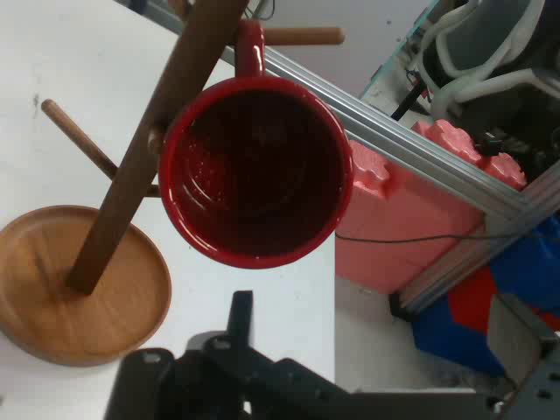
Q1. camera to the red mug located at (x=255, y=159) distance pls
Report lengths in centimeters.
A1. around 35.2 cm

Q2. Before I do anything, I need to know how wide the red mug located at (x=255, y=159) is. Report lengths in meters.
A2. around 0.099 m

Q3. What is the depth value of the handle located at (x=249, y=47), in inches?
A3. around 11.0 in

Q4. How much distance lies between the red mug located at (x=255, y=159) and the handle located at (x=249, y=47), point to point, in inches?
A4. around 3.5 in

